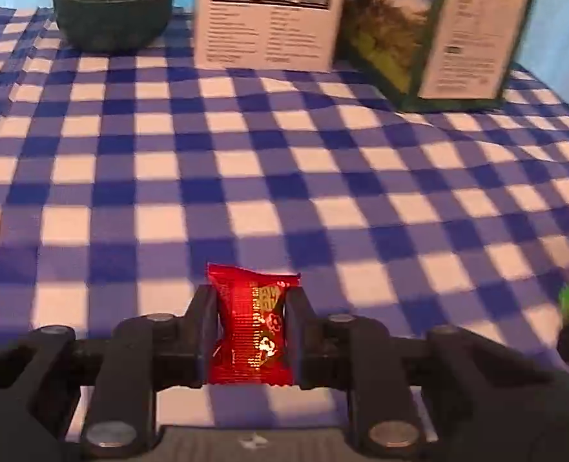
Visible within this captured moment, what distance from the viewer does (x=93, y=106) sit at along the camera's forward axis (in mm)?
356

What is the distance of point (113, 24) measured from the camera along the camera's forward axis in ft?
1.305

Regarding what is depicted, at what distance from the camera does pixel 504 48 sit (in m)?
0.399

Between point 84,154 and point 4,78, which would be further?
point 4,78

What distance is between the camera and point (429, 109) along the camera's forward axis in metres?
0.422

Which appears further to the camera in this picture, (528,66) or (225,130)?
(528,66)

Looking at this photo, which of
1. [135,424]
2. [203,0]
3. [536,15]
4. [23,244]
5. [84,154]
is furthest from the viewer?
[536,15]

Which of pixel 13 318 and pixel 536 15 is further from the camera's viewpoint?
pixel 536 15

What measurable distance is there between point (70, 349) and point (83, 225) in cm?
19.2

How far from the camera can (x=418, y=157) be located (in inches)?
14.55

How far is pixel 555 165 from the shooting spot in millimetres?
392

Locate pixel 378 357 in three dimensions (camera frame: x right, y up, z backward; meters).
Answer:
(0.018, -0.024, -0.088)

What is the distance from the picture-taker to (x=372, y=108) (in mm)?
419

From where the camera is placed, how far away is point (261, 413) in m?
0.209

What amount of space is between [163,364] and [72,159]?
0.253 metres

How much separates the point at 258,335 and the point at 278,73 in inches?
13.61

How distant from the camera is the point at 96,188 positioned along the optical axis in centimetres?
28.9

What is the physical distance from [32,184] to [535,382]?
0.971ft

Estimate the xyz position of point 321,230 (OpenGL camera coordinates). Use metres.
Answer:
(0.023, 0.001, -0.297)

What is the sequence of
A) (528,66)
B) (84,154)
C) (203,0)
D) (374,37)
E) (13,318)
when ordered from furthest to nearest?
(528,66) > (374,37) > (203,0) > (84,154) > (13,318)

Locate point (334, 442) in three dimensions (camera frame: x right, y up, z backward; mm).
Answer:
(7, -30, -63)

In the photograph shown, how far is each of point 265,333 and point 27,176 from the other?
8.85 inches

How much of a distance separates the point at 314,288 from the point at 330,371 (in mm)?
164
